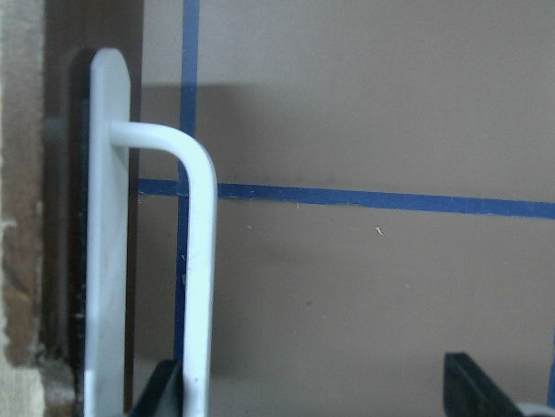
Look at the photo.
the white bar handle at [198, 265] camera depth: 130 millimetres
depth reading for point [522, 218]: 251 millimetres
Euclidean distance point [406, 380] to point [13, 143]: 251 millimetres
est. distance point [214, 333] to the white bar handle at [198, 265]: 155 millimetres
